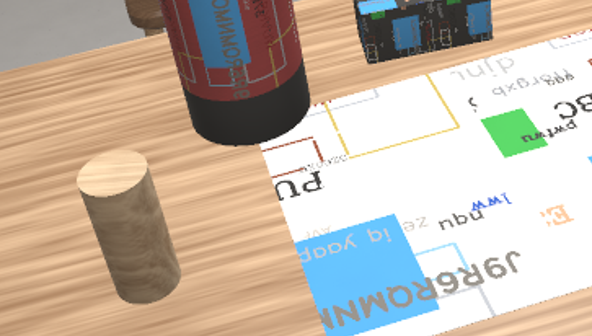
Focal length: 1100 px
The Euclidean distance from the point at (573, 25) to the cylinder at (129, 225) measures 384 millimeters.
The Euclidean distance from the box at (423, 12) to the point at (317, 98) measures 101 millimeters.
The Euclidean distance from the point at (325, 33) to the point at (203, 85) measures 156 millimeters.
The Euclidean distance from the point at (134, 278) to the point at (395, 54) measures 278 millimeters.
